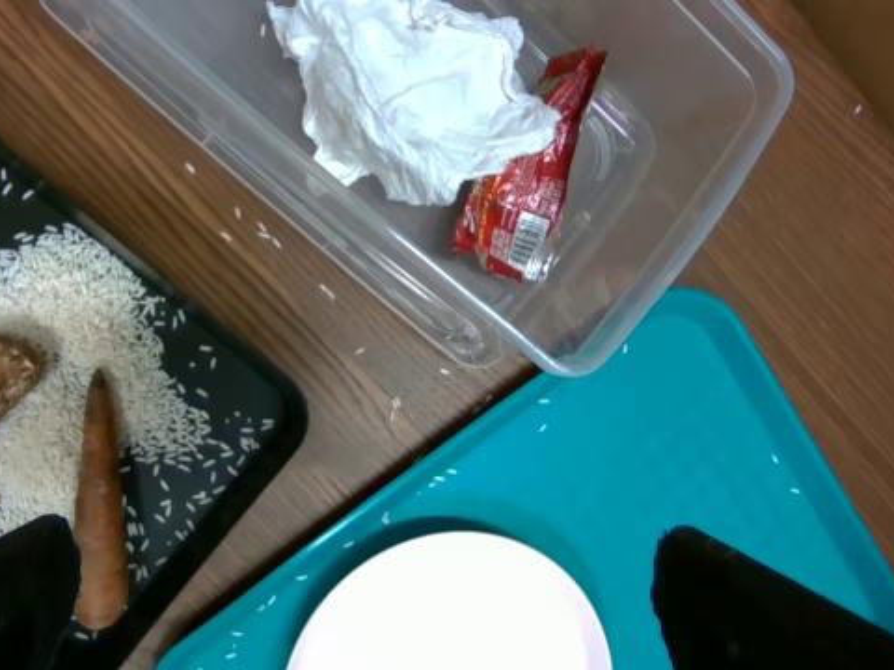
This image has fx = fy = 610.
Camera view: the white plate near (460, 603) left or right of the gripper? Right
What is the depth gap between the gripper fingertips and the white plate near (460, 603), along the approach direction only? 16.8 centimetres
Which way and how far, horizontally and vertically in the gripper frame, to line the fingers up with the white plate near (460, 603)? Right: 5.2 centimetres, down: 21.2 centimetres
